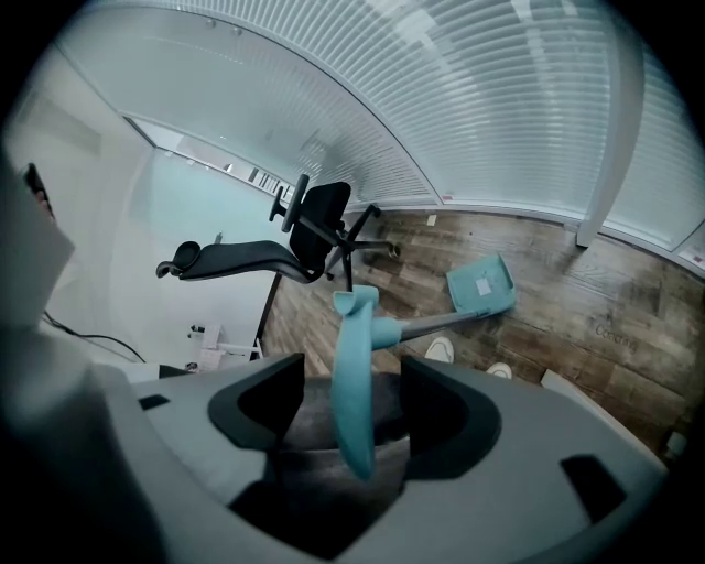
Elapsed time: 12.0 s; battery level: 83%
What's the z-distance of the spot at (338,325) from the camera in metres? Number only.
1.12
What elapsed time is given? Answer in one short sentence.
The elapsed time is 12.0 s.
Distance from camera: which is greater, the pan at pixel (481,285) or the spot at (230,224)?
spot at (230,224)
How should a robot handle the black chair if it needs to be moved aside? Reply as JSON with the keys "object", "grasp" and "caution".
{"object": "black office chair", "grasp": "hold the backrest or an armrest firmly", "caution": "push slowly, as the chair may roll or swivel"}
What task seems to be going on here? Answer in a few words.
Handling a long-handled dustpan
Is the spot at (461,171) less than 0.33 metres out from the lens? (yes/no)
No.
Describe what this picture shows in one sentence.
A gripper in an office-like room holds a teal handle on a grey pole, with a teal pan on the wood-look floor, a black office chair nearby and blinds behind glass.
